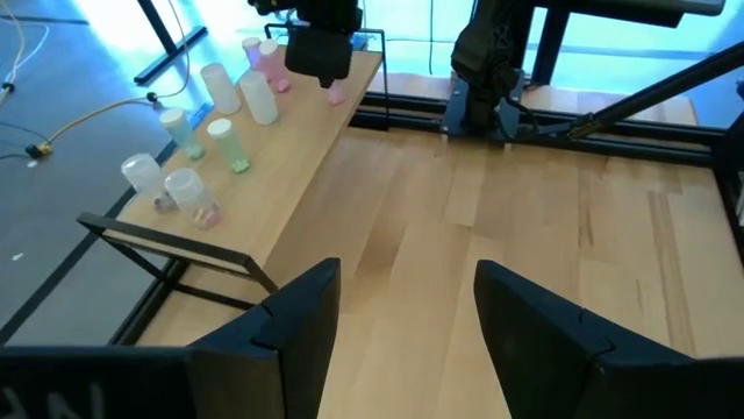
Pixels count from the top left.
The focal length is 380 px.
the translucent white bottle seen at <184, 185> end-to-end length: 7 cm.
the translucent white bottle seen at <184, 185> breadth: 3 cm.
